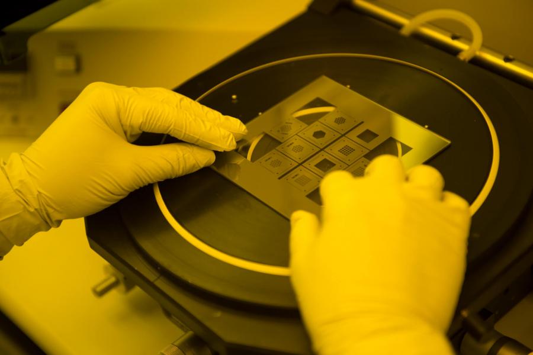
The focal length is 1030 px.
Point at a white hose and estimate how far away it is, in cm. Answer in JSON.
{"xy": [449, 16], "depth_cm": 79.0}
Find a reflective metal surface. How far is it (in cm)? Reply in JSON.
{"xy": [320, 145], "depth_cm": 73.9}
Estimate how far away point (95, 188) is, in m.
0.70
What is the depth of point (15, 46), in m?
0.84
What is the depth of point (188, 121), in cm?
71.8
